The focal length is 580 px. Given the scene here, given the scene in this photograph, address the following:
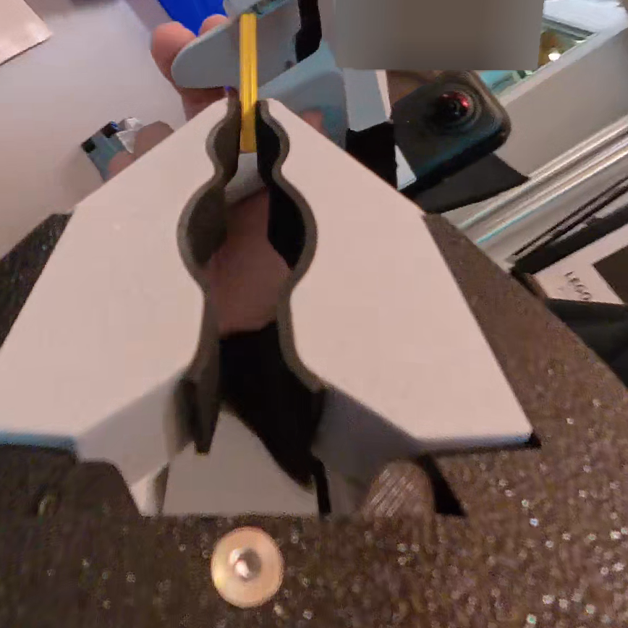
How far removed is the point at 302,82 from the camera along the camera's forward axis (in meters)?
0.161

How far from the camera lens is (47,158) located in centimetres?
27.8

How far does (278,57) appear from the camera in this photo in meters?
0.187

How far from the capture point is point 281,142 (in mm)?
112

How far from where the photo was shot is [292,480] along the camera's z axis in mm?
357

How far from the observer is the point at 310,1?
0.540 feet

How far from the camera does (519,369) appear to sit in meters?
0.079

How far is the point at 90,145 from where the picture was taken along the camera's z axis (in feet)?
1.029

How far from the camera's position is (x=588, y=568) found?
6.4 cm
